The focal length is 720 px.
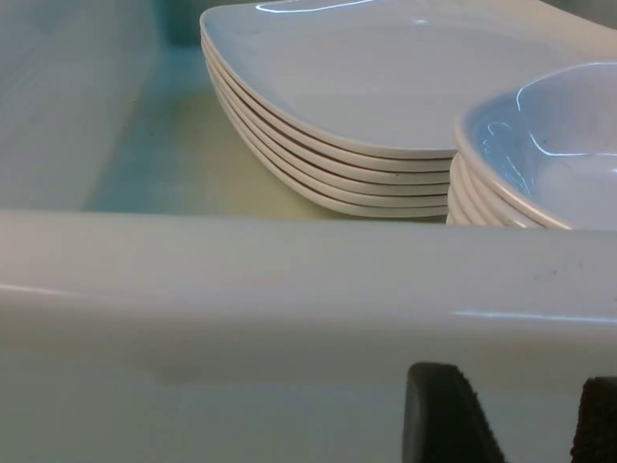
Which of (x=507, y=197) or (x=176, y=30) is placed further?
(x=176, y=30)

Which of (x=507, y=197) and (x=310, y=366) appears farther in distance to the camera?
(x=507, y=197)

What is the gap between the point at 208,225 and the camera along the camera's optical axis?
140 mm

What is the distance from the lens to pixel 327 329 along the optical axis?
0.407ft

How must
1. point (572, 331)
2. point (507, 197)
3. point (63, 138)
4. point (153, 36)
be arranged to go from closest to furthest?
point (572, 331) → point (507, 197) → point (63, 138) → point (153, 36)

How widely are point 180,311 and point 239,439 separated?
2.43 inches

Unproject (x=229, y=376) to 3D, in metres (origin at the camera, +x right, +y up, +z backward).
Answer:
(-0.015, -0.027, -0.132)

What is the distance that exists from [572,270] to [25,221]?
101 mm

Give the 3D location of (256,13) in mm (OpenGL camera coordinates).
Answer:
(-37, 153, -503)

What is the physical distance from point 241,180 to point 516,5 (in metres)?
0.226

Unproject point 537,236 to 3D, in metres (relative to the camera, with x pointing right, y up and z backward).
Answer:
(0.043, -0.001, -0.138)

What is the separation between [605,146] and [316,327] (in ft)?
0.692

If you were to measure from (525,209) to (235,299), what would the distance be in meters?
0.111

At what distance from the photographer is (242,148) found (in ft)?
1.487

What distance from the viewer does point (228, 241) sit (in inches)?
5.36

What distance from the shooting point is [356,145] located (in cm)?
33.0

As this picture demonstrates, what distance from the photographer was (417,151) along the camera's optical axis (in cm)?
33.1

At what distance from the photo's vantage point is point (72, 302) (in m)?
0.122

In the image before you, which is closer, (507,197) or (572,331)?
(572,331)

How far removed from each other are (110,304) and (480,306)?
0.064 meters

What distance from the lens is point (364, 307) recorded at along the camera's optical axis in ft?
0.407

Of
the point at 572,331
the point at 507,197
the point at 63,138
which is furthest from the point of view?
the point at 63,138

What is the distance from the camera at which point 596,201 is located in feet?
0.883
